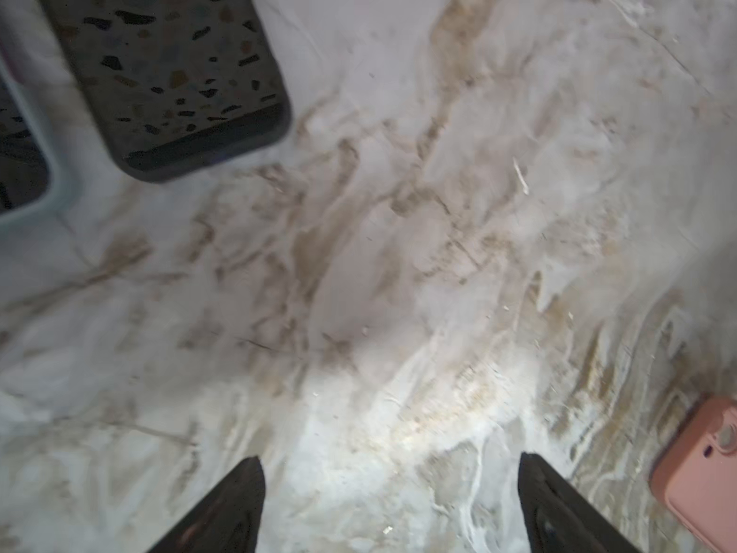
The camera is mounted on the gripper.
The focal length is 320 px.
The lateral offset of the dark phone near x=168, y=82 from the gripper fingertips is 87 mm to the left.
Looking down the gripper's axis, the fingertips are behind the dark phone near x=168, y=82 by 88 mm.
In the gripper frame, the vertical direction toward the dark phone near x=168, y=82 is up.
